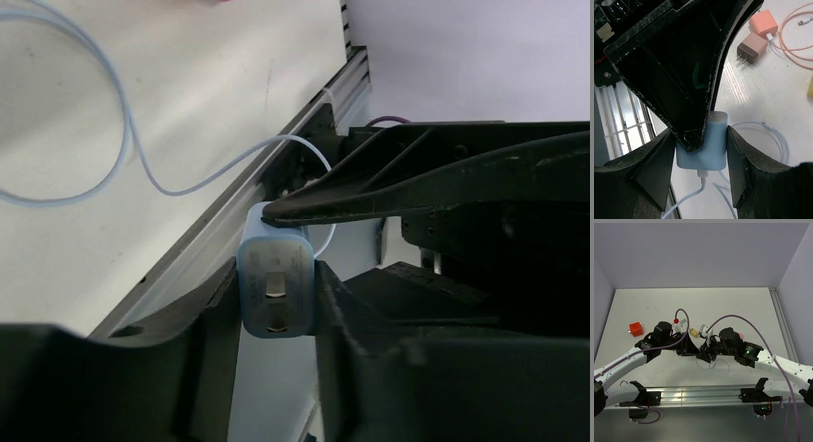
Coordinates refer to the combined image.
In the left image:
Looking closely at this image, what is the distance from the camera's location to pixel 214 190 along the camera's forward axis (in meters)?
0.37

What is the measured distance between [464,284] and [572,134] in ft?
0.24

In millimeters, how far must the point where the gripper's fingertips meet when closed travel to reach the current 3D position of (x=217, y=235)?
252

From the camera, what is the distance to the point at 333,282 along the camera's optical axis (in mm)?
114

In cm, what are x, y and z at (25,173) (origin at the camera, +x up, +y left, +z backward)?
(3.1, 16.5, -22.0)

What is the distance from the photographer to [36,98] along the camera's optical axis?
0.715ft

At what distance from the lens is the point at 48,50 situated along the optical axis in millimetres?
219

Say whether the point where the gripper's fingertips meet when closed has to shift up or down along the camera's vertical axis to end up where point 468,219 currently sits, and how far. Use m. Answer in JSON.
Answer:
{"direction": "up", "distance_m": 0.019}

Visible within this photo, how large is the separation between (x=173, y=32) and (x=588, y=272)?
318 mm

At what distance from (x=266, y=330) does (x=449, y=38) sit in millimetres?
629

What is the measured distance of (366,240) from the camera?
873 millimetres

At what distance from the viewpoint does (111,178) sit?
271mm

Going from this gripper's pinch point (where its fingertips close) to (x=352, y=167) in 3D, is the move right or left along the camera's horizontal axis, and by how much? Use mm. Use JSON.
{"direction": "right", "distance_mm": 32}

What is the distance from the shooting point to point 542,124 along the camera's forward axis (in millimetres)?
119

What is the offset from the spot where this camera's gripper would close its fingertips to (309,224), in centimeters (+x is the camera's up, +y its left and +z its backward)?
(1.7, -1.1, 2.0)

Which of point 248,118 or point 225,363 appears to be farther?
point 248,118

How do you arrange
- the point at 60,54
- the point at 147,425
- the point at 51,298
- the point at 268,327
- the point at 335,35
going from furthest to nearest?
1. the point at 335,35
2. the point at 51,298
3. the point at 60,54
4. the point at 268,327
5. the point at 147,425

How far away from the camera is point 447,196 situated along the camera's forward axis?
0.12 metres

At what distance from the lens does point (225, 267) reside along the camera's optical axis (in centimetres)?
13.0

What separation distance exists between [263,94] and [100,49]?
20.0 cm

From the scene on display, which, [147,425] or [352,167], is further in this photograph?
[352,167]

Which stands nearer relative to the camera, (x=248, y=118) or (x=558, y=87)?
(x=248, y=118)

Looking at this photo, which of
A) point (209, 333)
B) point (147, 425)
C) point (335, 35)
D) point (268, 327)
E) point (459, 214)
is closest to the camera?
point (147, 425)

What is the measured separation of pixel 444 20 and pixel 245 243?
61.8cm

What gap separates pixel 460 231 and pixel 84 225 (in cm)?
24.5

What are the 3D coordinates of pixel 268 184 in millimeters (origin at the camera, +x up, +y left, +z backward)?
(48, 32, -446)

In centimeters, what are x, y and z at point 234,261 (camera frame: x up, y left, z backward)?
(-1.4, 2.3, -13.8)
